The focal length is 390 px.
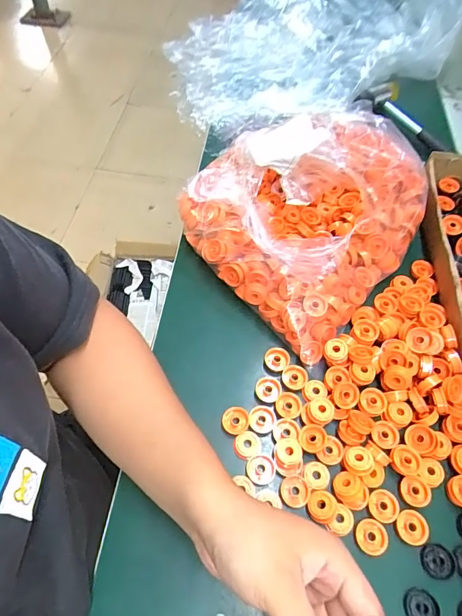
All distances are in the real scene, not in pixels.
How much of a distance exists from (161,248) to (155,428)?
3.169 feet

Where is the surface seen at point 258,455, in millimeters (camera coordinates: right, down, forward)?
(26, 136, 358)

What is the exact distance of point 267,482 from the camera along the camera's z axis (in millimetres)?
348

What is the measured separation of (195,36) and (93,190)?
3.929ft

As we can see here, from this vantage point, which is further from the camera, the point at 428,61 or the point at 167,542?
the point at 428,61

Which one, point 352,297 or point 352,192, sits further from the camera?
point 352,192

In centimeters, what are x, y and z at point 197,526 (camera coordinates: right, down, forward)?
(-2.3, 15.0, 26.5)

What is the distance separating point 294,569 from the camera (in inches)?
9.19

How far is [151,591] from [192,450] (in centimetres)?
12.5

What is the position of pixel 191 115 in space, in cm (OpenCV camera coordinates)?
(-5.8, -28.4, 57.0)

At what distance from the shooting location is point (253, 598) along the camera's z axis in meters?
0.23

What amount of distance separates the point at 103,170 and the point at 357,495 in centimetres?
165.2

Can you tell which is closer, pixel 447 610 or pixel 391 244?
pixel 447 610

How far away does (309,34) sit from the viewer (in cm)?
58.8

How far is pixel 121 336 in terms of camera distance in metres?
0.36

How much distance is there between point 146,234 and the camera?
1632mm

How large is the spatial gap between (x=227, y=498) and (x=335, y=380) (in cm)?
17.1

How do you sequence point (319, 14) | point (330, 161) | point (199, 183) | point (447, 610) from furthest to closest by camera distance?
point (319, 14), point (199, 183), point (330, 161), point (447, 610)

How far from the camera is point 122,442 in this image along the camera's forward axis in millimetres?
312

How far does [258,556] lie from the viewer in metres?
0.23

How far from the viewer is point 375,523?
1.077ft

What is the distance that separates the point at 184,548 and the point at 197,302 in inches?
9.41

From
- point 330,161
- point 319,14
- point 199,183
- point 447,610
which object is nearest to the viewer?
point 447,610
